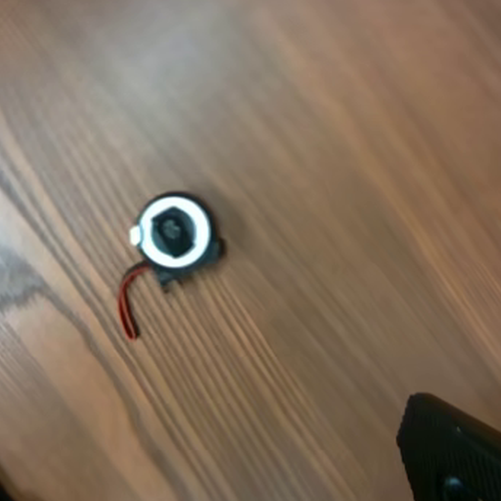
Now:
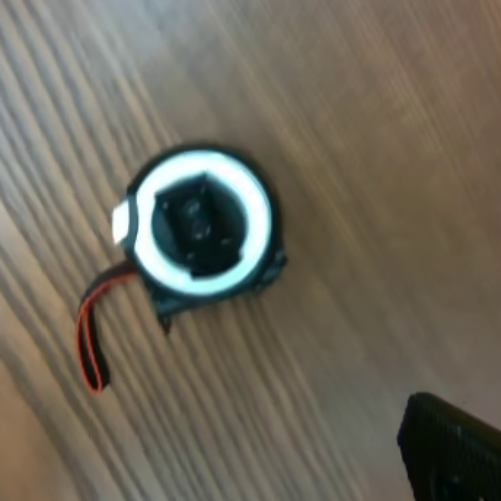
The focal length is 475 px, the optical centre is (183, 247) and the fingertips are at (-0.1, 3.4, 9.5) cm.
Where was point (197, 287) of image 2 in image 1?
[176, 262]
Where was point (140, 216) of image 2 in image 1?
[144, 231]
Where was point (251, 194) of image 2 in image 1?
[197, 213]
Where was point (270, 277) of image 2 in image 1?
[213, 255]
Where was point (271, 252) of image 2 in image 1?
[211, 241]
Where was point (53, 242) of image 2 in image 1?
[101, 255]
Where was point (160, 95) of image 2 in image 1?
[151, 171]
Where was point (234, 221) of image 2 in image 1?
[189, 227]
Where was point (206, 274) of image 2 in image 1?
[179, 255]
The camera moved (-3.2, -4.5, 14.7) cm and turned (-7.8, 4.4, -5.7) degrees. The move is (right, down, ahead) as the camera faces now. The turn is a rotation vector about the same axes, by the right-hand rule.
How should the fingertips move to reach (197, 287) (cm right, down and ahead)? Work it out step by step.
Match in image 1: (176, 262)
Lens distortion: small
With the camera's turn undone = (176, 262) rotated by (7.8, -4.4, 5.7) degrees = (141, 195)
Disparity in y = 195 - 287 = -92 px
Pixels from centre = 195 - 247 = -52 px
Depth = (focal length · move down - pixels from centre · move ahead) / disparity = (475 · (-4.5) - (-52) · 14.7) / (-92) = (-2137.5 - (-764.4)) / (-92) = -1373.1 / (-92) = 14.9 cm
Right of the camera = (x - centre x) · depth / focal length = (197 - 183) · 14.9 / 475 = 0.4 cm
Down from the camera = (y - centre y) · depth / focal length = (287 - 247) · 14.9 / 475 = 1.3 cm
From the fingertips = (right, down, depth) - fingertips = (0.4, 1.3, 14.9) - (-0.1, 3.4, 9.5) = (0.5, -2.1, 5.4) cm
Is that point where the fingertips would close? no
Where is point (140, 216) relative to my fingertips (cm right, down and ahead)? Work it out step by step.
Match in image 1: (144, 231)
Lens distortion: small
With the camera's turn undone = (144, 231) rotated by (7.8, -4.4, 5.7) degrees = (111, 159)
Disparity in y = 159 - 216 = -57 px
Pixels from centre = 159 - 247 = -88 px
Depth = (focal length · move down - pixels from centre · move ahead) / disparity = (475 · (-4.5) - (-88) · 14.7) / (-57) = (-2137.5 - (-1293.6)) / (-57) = -843.9 / (-57) = 14.8 cm
Right of the camera = (x - centre x) · depth / focal length = (140 - 183) · 14.8 / 475 = -1.3 cm
Down from the camera = (y - centre y) · depth / focal length = (216 - 247) · 14.8 / 475 = -1.0 cm
From the fingertips = (right, down, depth) - fingertips = (-1.3, -1.0, 14.8) - (-0.1, 3.4, 9.5) = (-1.2, -4.4, 5.3) cm
Is that point where the fingertips would close? no
